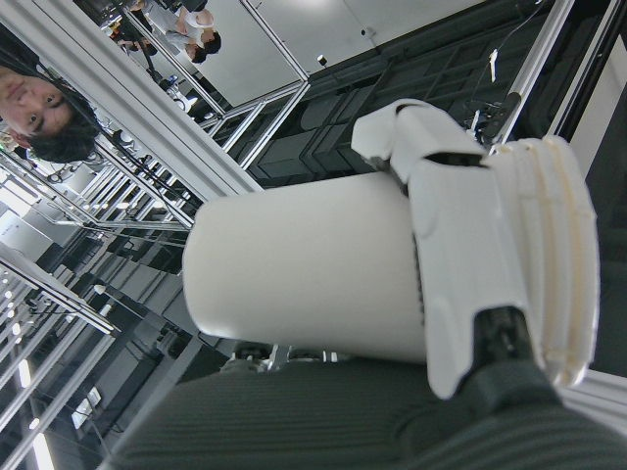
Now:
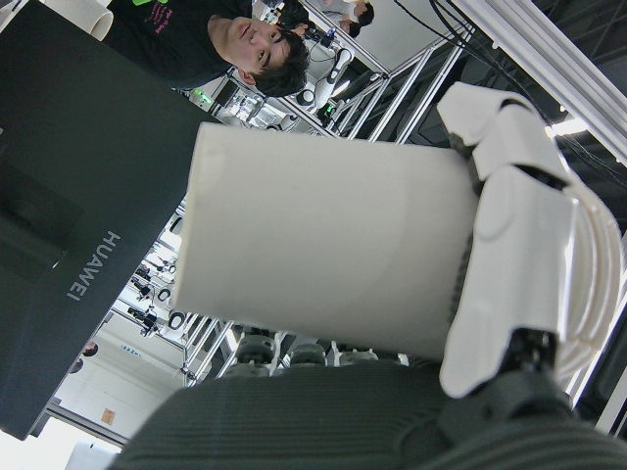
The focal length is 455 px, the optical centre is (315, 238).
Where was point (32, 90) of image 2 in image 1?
out of view
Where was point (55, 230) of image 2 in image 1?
out of view
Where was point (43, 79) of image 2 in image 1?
out of view
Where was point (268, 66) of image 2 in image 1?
[42, 131]
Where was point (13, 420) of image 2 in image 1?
out of view
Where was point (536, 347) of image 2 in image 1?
on the gripper
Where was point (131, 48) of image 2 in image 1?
out of view
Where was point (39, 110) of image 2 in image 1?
out of view
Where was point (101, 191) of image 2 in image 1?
out of view
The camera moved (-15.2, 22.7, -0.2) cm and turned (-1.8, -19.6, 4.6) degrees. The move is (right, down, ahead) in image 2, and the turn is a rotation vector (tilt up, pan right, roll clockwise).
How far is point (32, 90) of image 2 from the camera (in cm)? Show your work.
In image 1: out of view, so can't triangulate
Depth: about 60.1 cm
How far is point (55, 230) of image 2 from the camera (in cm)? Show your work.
In image 1: out of view, so can't triangulate
Depth: about 60.8 cm
